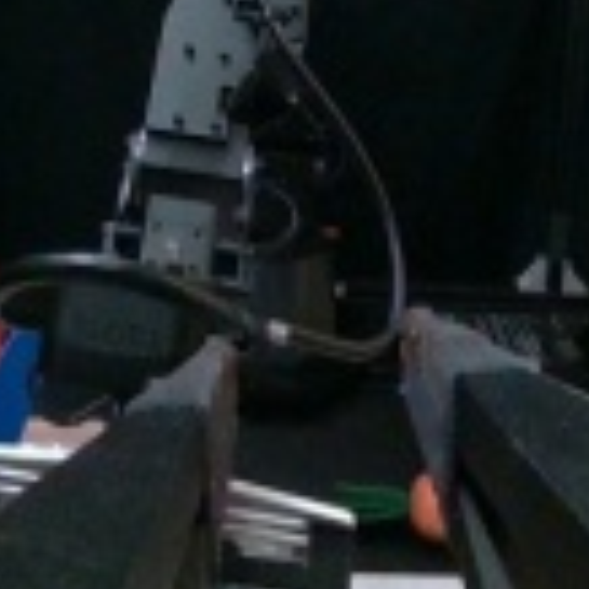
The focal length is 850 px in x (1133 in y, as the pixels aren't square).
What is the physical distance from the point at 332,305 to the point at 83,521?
23.46 inches

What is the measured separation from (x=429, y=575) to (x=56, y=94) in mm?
527

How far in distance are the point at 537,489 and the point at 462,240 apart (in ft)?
2.482

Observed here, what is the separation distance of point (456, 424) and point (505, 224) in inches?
28.84

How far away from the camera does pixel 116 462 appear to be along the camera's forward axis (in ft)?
0.333

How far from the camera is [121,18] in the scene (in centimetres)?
80.5

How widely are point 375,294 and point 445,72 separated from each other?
17.0 cm

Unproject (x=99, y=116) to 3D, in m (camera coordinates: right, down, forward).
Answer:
(-0.192, -0.133, 0.831)

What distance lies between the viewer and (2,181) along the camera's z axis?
33.65 inches

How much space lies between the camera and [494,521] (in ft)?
0.392

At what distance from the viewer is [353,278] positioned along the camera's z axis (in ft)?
2.761

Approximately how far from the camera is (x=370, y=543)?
52.7 cm

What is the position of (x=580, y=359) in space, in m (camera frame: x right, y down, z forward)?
(0.251, 0.042, 0.742)

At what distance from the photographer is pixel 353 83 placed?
799 mm

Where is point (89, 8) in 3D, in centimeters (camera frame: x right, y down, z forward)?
(-19.8, -20.7, 80.5)

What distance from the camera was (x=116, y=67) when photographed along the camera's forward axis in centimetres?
81.8

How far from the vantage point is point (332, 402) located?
2.167 feet

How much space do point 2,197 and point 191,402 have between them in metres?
0.799
